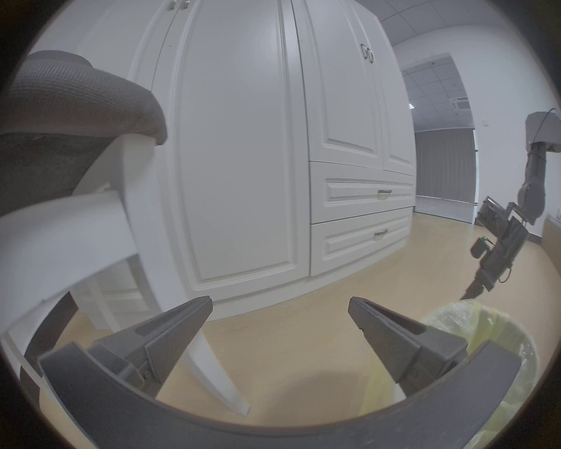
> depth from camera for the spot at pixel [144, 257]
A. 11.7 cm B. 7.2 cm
B.
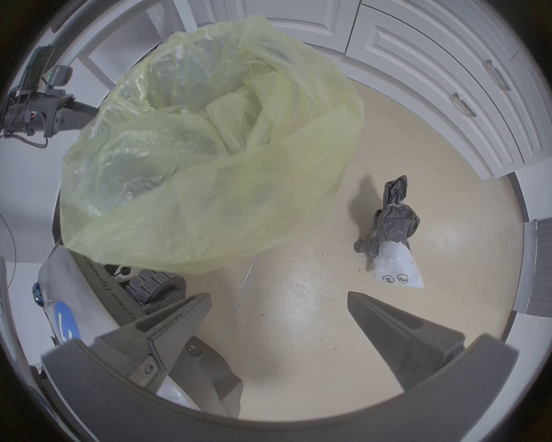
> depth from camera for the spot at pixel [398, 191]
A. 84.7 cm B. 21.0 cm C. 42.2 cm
B.
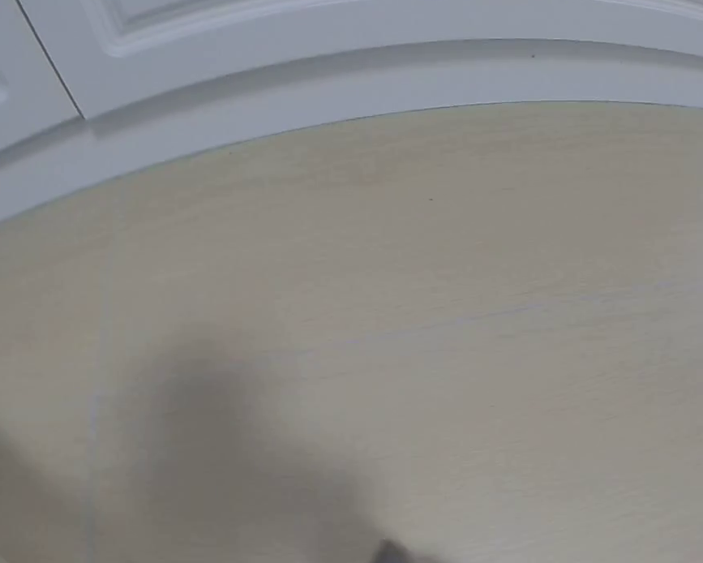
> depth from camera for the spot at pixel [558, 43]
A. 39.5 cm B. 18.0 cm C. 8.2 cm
A.
